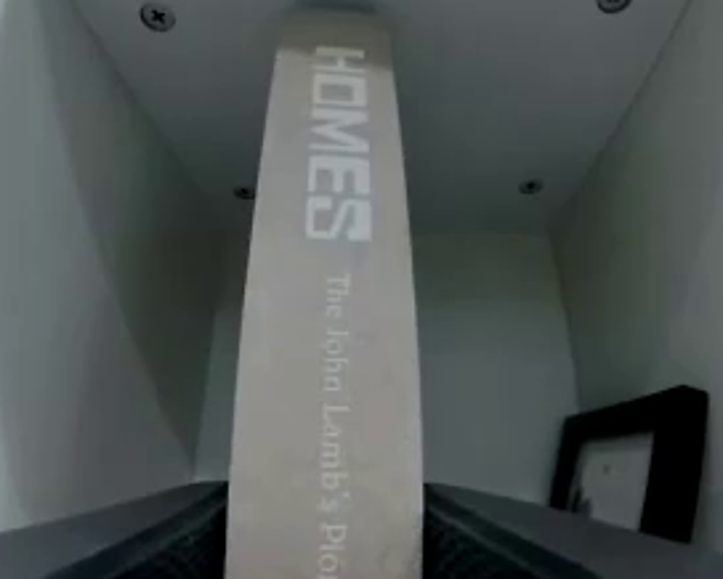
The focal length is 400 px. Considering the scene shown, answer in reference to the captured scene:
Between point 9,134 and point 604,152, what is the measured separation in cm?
28.5

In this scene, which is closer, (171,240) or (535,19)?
(535,19)

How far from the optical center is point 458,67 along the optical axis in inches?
6.97

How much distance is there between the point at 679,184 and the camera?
15.4 cm

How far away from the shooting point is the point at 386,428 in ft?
0.305

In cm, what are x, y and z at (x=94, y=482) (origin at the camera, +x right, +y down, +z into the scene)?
(-11.4, 8.5, 14.4)

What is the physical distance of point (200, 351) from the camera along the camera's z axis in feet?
0.842

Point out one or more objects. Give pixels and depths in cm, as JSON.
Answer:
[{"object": "book", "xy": [328, 341], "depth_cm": 9.6}, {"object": "shelf", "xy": [75, 288], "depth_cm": 13.9}]

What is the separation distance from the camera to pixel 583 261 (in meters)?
0.245

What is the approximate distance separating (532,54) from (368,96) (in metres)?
0.106

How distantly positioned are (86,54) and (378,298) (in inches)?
6.29

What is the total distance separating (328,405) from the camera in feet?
0.303

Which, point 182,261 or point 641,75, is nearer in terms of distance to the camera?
point 641,75

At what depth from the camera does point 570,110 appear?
7.70 inches

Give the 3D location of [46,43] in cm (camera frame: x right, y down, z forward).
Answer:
(-11.7, -9.3, 11.0)

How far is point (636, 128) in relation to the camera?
17.9cm

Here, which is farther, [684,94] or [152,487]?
[152,487]
